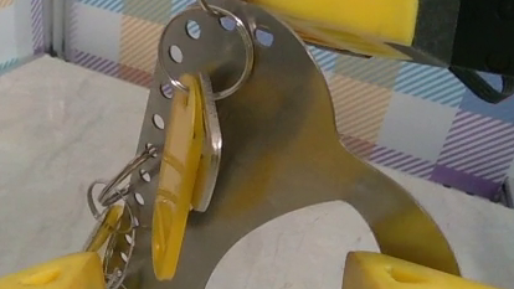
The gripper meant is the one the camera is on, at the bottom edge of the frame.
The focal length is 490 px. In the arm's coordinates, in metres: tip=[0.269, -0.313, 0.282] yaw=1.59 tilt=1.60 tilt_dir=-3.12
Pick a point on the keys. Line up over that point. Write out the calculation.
Keys: pixel (170, 201)
Going straight down, the gripper lands: below the picture
Error right in the picture: about -0.012 m
Error up in the picture: about 0.009 m
Picture right, in the arm's axes = (cos(yaw), sin(yaw)) = (cos(1.59), sin(1.59)) = (-0.019, 1.000)
Picture up, in the arm's axes = (-sin(yaw), cos(yaw)) = (-1.000, -0.019)
Move = error right * picture right + error up * picture up = -0.012 * (-0.019, 1.000) + 0.009 * (-1.000, -0.019) = (-0.009, -0.012) m
New position = tip + move = (0.269, -0.313) + (-0.009, -0.012) = (0.260, -0.325) m
Length of the move = sqrt((-0.009)^2 + (-0.012)^2) = 0.015 m
Lined up before the move (within 0.02 m)? 0.015 < 0.02, so yes
